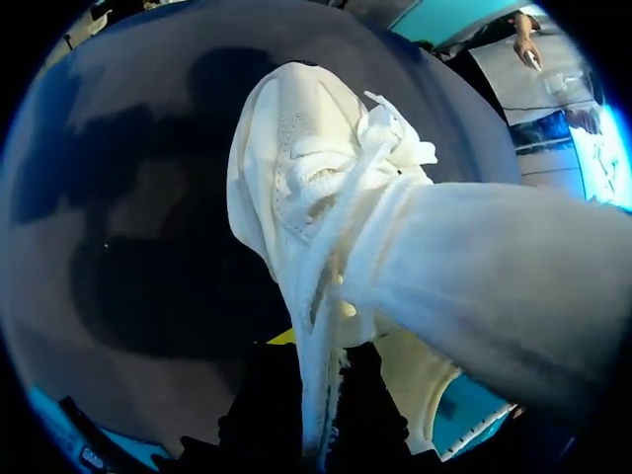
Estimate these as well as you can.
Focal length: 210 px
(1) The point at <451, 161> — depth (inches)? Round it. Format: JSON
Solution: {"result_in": 10}
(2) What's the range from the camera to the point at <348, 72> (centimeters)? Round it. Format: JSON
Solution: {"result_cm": 18}
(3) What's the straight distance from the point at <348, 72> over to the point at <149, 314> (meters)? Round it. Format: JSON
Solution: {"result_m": 0.31}
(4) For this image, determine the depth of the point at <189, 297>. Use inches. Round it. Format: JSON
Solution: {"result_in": 5}
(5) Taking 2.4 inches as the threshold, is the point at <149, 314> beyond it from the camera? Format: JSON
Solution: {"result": true}
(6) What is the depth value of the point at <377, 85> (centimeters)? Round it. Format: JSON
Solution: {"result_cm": 20}
